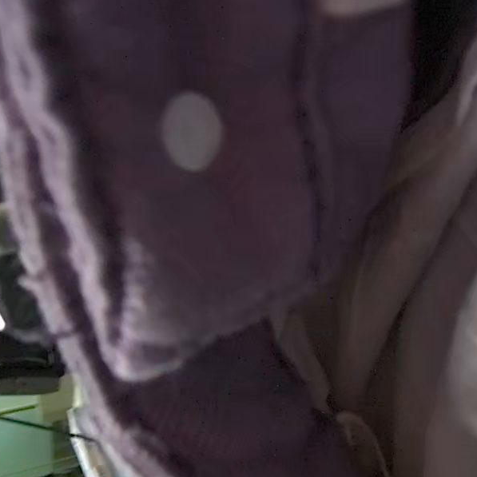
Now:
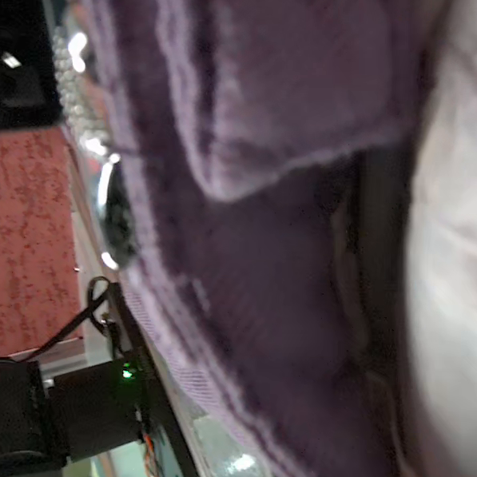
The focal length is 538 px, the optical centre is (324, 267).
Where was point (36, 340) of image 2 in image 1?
hidden
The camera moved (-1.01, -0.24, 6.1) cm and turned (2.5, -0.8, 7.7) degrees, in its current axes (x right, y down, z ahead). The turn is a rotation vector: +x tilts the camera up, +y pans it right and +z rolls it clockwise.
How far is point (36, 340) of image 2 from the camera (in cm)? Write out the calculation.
In image 1: hidden, so can't triangulate
Depth: about 77.0 cm
